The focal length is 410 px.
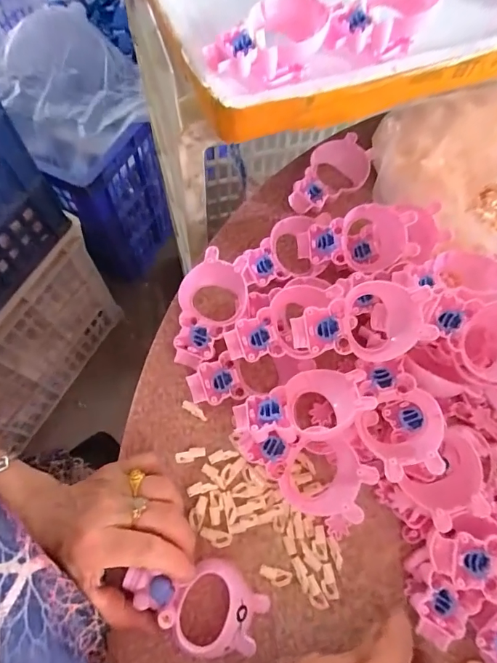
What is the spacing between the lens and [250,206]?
429 millimetres

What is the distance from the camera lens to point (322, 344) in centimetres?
31.8

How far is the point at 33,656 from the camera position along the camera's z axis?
0.208 meters

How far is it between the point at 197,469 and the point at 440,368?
0.713ft

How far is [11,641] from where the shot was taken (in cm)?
20.0

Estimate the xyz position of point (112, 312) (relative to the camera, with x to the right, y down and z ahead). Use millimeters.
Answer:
(-372, -53, 1127)

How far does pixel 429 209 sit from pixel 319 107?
0.143 meters

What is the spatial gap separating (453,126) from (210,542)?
1.466ft

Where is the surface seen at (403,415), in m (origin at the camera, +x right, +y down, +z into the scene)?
(0.122, 0.066, 0.322)

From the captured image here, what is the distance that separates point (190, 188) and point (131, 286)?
2.755 ft

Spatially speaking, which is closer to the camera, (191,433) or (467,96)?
(191,433)

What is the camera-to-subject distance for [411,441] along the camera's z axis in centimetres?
31.1

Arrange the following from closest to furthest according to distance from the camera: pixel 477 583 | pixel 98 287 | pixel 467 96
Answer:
pixel 477 583 → pixel 467 96 → pixel 98 287

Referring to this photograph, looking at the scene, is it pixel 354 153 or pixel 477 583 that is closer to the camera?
pixel 477 583

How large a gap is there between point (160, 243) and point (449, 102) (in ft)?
3.042

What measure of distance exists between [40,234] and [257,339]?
1.858ft

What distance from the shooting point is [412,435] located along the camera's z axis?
31.6 cm

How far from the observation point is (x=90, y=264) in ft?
3.000

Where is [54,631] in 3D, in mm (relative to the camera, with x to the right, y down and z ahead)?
(-108, 167, 229)

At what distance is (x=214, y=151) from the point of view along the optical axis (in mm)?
900

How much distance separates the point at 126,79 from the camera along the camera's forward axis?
932mm

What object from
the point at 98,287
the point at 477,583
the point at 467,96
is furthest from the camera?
the point at 98,287
